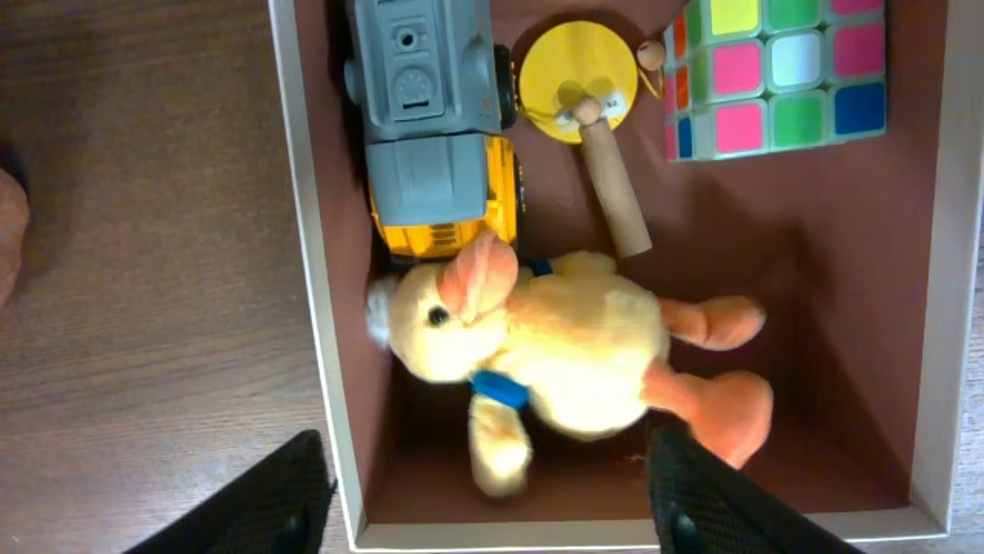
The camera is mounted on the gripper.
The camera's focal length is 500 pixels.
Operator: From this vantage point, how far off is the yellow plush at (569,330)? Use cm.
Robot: 18.9
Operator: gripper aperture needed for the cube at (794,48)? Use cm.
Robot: 1.8
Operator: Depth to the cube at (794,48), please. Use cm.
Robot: 16.3
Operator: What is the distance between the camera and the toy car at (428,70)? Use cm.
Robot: 16.0
